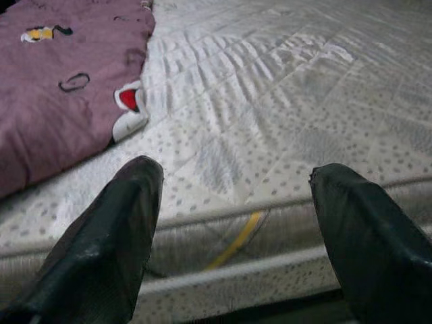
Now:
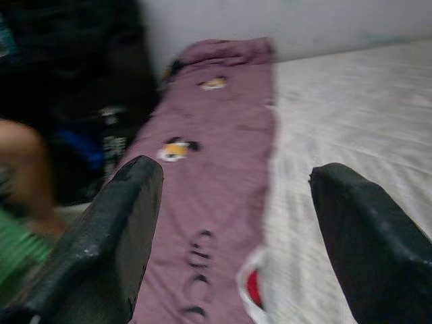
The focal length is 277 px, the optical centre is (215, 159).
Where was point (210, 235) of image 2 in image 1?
[84, 75]
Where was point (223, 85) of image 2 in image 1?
out of view
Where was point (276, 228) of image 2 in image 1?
[153, 78]
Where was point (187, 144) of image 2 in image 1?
[54, 29]
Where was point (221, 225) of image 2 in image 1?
[96, 69]
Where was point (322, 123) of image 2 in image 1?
[196, 21]
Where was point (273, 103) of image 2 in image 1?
[151, 8]
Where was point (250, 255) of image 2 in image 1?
[126, 83]
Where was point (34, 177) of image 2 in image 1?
out of view
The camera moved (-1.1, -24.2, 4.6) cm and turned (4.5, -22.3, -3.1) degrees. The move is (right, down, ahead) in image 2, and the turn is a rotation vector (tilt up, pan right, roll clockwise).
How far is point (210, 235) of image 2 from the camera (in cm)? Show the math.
Match in image 1: (84, 75)
Lens distortion: small
With the camera's turn undone = (84, 75) rotated by (-4.5, 22.3, 3.1) degrees = (205, 102)
Shift in y = 102 - 235 = -133 px
Pixels from centre = 102 - 159 = -57 px
Depth = (focal length * move down - pixels from centre * move ahead) / shift = (277 * (-24.2) - (-57) * 4.6) / (-133) = (-6703.4 - (-262.2)) / (-133) = -6441.2 / (-133) = 48.4 cm
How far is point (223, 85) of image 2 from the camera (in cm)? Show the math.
Match in image 1: out of view, so can't triangulate
Depth: about 107.9 cm
